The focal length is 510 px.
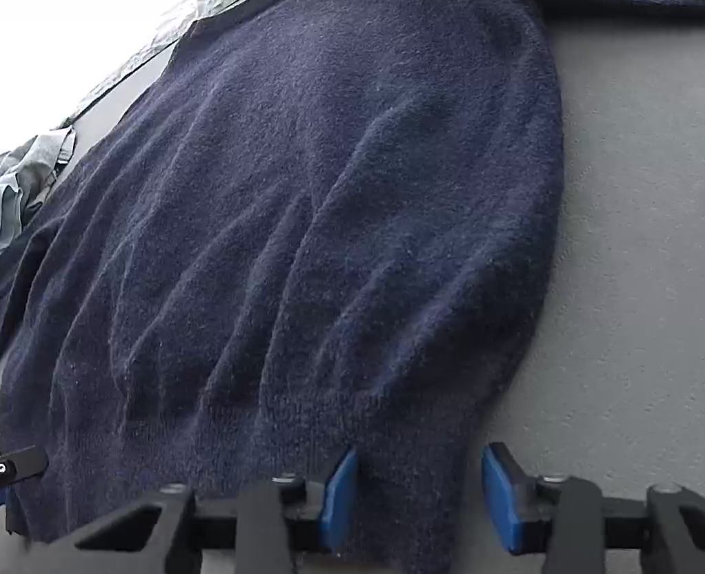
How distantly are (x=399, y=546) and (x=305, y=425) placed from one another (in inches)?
2.04

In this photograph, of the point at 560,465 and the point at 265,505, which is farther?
the point at 560,465

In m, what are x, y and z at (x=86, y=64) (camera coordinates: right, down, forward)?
(-0.472, -0.388, 0.749)

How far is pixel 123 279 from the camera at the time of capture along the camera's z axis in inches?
12.10

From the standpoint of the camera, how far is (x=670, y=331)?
0.15 meters

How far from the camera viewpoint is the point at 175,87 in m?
0.48

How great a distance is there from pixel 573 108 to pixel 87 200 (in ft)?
1.38

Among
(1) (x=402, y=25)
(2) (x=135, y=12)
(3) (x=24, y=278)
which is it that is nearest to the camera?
(1) (x=402, y=25)

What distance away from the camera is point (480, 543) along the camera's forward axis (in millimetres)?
138

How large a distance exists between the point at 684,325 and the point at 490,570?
104 millimetres

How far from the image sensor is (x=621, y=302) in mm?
165

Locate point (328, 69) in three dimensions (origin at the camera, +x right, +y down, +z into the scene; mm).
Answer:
(-18, -132, 295)

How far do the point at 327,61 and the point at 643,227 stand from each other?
0.711 feet

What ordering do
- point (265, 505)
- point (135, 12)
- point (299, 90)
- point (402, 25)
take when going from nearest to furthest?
point (265, 505) < point (402, 25) < point (299, 90) < point (135, 12)

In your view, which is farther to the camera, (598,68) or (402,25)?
(402,25)

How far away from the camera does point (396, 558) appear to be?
13.7 centimetres

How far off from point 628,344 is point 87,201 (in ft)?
1.52

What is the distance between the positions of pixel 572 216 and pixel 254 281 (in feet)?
0.49

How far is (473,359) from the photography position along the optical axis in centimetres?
17.1

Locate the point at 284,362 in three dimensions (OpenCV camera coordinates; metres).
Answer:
(-0.026, 0.029, 0.196)

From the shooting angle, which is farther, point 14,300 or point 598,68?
point 14,300

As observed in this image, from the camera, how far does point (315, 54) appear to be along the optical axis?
32.1 centimetres

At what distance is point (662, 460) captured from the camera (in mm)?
132
